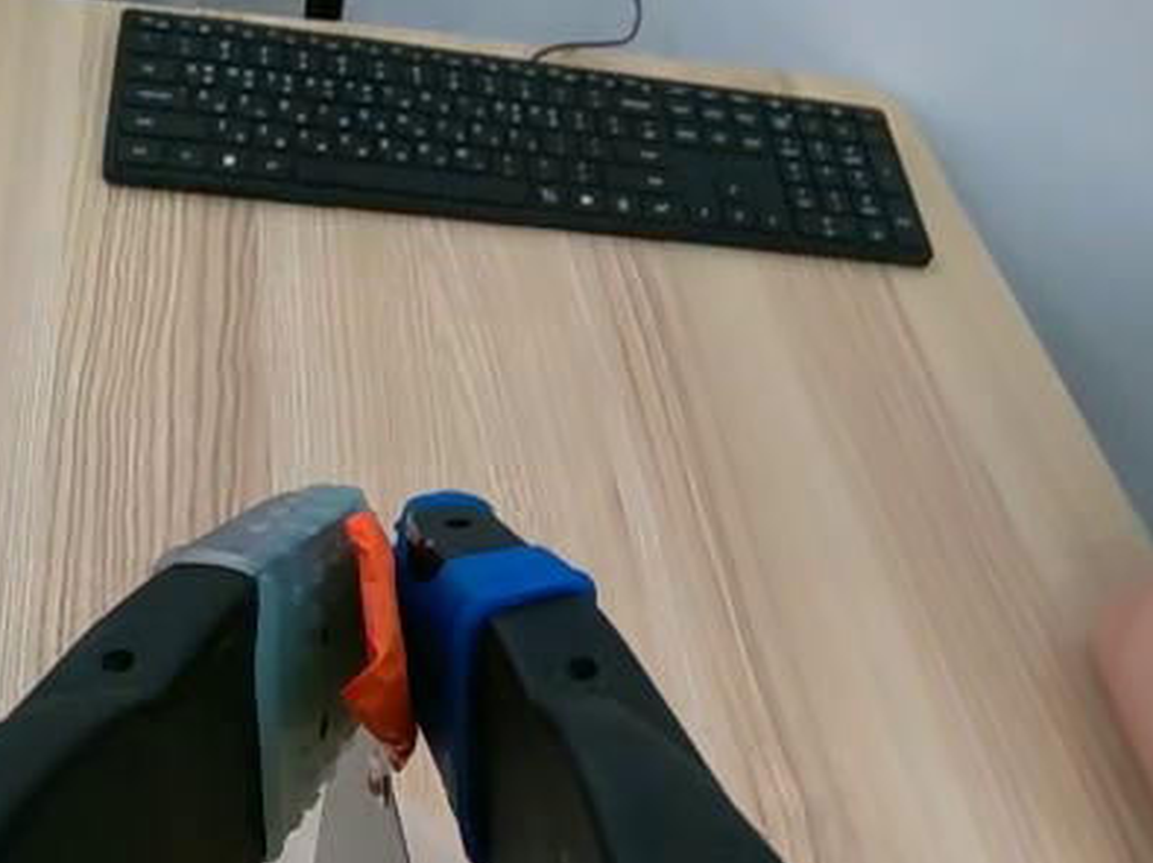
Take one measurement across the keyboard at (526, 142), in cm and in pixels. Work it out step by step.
True span: about 40.9 cm
Edge pixels: (111, 94), (907, 186)
Span in the image = sqrt((907 - 111)^2 + (186 - 94)^2) = 801 px
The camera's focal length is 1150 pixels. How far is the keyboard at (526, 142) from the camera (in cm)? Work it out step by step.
Depth = focal length * true span / span in the image = 1150 * 40.9 / 801 = 58.7 cm
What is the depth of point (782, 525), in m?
0.474
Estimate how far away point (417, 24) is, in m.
0.854
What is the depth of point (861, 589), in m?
0.463
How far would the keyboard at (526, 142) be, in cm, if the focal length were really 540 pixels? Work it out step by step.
Depth = focal length * true span / span in the image = 540 * 40.9 / 801 = 27.6 cm
